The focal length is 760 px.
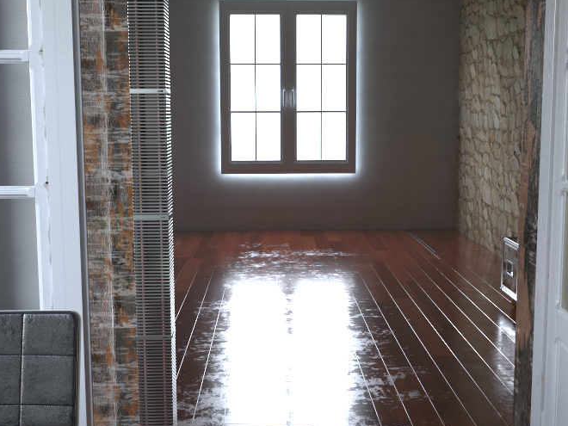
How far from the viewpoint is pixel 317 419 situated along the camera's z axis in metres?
3.55

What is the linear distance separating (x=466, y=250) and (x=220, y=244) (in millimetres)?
2570

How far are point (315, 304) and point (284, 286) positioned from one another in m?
0.63

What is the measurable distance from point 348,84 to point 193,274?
3.30 m

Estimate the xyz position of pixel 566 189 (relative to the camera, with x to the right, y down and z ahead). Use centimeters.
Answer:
(97, -8, 259)

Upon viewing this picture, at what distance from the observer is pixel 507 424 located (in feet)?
11.4

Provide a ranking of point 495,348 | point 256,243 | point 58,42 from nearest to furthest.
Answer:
point 58,42
point 495,348
point 256,243

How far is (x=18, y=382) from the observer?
1.94 m

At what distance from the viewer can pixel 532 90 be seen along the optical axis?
116 inches

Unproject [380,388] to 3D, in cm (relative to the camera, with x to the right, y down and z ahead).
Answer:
(50, 90, 393)

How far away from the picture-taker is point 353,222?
30.0 feet

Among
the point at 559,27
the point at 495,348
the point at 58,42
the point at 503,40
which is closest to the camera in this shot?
the point at 58,42

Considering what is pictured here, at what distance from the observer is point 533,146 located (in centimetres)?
293

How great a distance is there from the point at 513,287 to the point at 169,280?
11.4ft

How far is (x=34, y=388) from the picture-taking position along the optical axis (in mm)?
1932

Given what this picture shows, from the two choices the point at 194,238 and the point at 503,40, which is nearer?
the point at 503,40

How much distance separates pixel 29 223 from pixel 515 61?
5.21m

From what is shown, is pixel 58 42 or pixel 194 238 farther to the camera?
pixel 194 238

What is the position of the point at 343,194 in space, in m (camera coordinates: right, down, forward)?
(0.72, -0.22, 9.09)

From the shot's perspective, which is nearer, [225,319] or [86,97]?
[86,97]

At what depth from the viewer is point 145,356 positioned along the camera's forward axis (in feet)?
8.20

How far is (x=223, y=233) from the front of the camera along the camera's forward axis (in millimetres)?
8867

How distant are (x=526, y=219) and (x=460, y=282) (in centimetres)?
338
